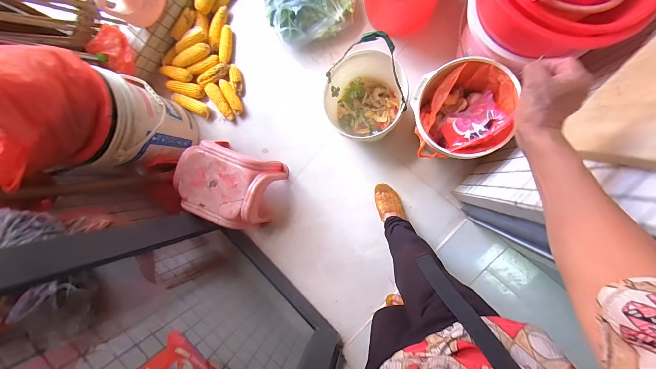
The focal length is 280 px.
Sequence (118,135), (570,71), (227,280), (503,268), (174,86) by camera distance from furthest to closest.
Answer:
(174,86), (227,280), (503,268), (118,135), (570,71)

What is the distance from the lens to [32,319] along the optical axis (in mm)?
1123

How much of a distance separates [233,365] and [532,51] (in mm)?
1132

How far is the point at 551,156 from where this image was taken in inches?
12.33

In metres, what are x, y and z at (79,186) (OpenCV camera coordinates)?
(-0.857, 0.008, 0.966)

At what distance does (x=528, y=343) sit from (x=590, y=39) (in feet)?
1.938

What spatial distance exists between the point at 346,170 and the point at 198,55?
0.797m

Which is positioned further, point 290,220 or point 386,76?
point 290,220

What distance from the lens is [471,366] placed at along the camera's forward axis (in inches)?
14.51

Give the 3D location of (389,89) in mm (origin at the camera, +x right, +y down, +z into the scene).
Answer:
(227, -353, 1038)

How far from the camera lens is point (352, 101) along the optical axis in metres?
1.046

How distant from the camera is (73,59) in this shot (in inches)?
30.10

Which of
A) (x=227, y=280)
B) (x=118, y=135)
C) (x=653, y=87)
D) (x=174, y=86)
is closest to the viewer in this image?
(x=653, y=87)

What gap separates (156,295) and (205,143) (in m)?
0.534

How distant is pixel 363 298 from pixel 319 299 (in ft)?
0.595

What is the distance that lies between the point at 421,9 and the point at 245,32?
725 mm

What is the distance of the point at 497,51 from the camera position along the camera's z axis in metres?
0.704

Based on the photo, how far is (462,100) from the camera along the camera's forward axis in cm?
87.8

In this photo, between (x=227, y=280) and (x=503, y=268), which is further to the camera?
(x=227, y=280)

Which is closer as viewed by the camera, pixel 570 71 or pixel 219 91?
pixel 570 71

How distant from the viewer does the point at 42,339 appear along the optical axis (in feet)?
3.817

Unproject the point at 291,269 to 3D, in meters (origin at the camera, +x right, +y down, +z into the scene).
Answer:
(-0.151, 0.354, 1.167)

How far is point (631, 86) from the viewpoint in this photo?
0.447 metres
